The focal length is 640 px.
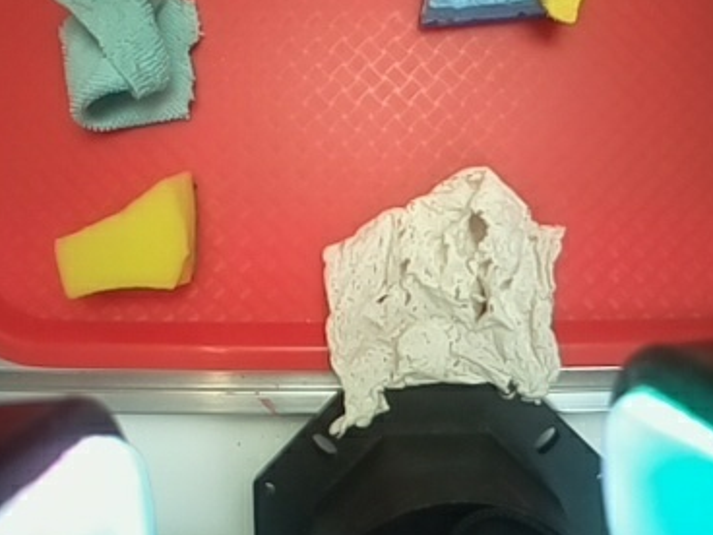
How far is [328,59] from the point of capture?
0.955 feet

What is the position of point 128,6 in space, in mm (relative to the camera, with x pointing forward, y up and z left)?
(270, 113, 100)

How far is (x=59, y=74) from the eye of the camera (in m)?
0.294

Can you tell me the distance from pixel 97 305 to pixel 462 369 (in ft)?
0.551

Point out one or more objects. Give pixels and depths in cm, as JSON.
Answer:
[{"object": "cloth", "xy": [126, 31], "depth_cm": 27.1}]

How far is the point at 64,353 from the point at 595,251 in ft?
0.808

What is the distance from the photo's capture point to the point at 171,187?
0.902 ft

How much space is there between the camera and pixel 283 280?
0.296 m

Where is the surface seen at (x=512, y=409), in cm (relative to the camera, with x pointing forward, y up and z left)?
(27.0, -6.0, -6.5)

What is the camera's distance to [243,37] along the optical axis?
0.292 meters

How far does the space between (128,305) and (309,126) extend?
0.117 metres

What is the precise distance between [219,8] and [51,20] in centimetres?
8.1

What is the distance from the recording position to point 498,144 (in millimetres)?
292

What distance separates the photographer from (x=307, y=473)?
27.8 cm

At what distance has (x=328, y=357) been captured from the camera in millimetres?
287
